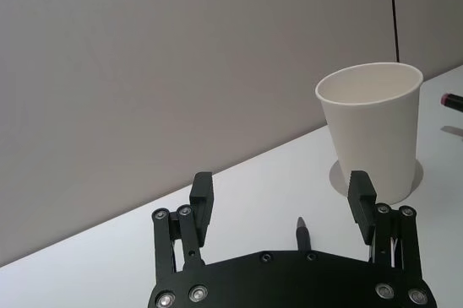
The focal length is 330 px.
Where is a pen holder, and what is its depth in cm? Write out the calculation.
Position in the image: (373, 125)
Opposite edges: (328, 128), (416, 134)
Size in the image = √((416 - 328)² + (134 - 128)²) = 88 px
Real size ≈ 7.3 cm
Depth = focal length × real size / size in the image = 330 × 7.3 / 88 = 27.4 cm
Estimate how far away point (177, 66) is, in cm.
37.1
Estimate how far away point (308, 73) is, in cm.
43.8
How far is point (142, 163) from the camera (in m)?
0.390
